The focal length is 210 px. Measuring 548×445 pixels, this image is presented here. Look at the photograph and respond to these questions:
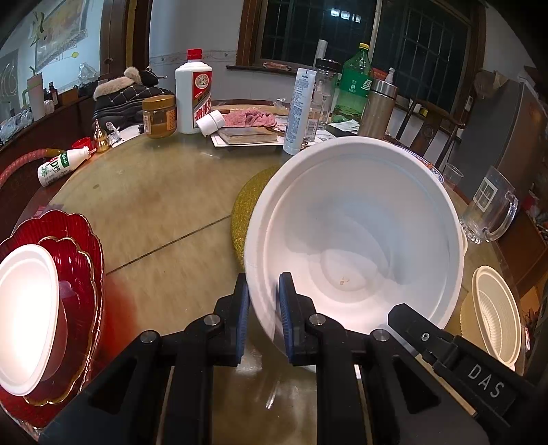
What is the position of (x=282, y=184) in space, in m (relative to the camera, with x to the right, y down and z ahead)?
(0.011, -0.023, 0.121)

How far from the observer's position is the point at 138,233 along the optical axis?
230mm

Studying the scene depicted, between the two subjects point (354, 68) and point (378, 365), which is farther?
point (354, 68)

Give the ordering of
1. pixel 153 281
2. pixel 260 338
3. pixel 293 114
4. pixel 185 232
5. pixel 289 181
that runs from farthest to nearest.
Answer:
pixel 293 114 → pixel 185 232 → pixel 153 281 → pixel 260 338 → pixel 289 181

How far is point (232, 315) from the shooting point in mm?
82

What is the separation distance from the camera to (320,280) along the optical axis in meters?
0.152

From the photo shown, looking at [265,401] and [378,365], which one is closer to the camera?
[378,365]

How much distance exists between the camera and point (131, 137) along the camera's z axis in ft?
1.389

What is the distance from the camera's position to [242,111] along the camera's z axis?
16.27 inches

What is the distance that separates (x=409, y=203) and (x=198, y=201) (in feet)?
0.829

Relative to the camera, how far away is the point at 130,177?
30.8 cm

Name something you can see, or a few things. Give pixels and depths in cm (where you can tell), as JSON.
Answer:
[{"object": "big white bowl", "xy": [356, 233], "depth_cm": 15.8}, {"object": "tabletop", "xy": [154, 205], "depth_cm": 26.7}, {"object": "smaller white bowl", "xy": [27, 315]}]

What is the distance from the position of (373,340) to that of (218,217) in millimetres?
235

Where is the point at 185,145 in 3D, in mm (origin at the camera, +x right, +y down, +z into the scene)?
(-166, -169, 406)

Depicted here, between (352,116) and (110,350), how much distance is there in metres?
0.801

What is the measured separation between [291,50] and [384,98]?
1343mm

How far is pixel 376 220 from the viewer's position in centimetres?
15.4

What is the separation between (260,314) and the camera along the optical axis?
102 millimetres
